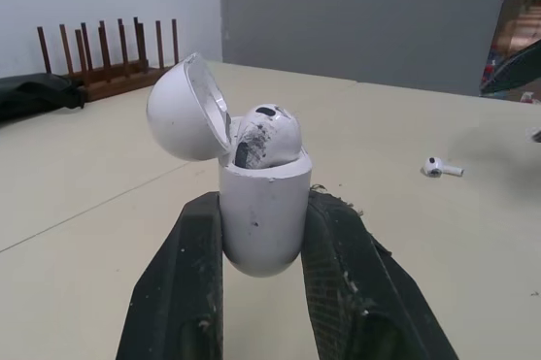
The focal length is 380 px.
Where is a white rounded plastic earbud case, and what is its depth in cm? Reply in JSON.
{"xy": [263, 202], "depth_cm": 7.7}
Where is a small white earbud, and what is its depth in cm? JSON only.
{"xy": [434, 168], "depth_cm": 30.2}
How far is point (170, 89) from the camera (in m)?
0.075
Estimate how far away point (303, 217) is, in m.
0.083
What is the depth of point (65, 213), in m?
0.275
